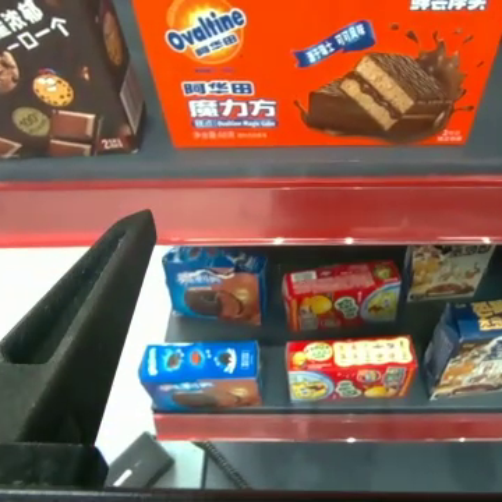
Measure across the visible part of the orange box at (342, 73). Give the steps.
Actual size: about 17.0 cm
Opposite edges: (154, 73), (488, 73)
Size in the image = 488 - 154 = 334 px
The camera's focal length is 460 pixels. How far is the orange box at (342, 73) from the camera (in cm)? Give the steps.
Depth = focal length * actual size / size in the image = 460 * 17.0 / 334 = 23.4 cm
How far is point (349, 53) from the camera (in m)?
0.22
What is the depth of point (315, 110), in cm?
24.6
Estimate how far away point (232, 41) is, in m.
0.22
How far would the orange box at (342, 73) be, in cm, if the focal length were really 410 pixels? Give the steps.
Depth = focal length * actual size / size in the image = 410 * 17.0 / 334 = 20.9 cm
